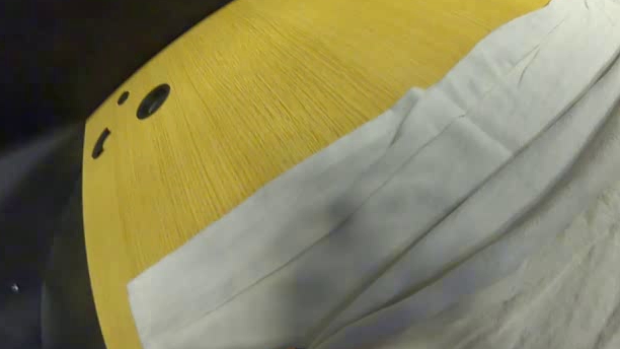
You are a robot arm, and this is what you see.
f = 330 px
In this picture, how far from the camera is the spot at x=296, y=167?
Its depth is about 8.3 inches.

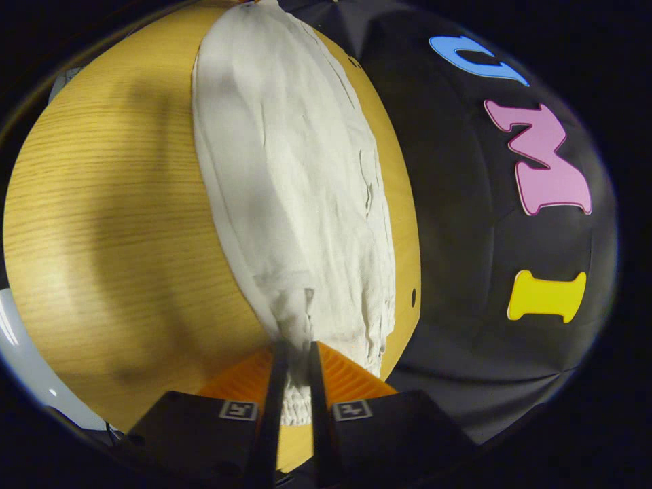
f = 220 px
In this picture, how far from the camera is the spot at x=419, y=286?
Its depth is about 24.1 inches.

